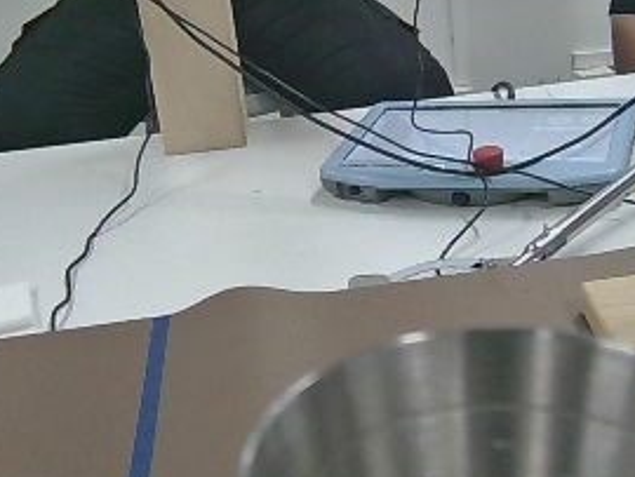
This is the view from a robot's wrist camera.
> Distance of point x=570, y=464 from camera < 20 in? Yes or no?
yes
> Which sits further from the lens, point x=410, y=348 or point x=617, y=278?
point x=617, y=278
> Work out how far point x=610, y=257 is from the camera's viewpoint. In inches, please. Round it.
26 in
> Measure the straight-line distance from point x=610, y=257 to point x=29, y=363. In inches, please. Round it.
13 in
> Is the gap between the camera and point x=121, y=104 smaller than 20 in? Yes or no?
no
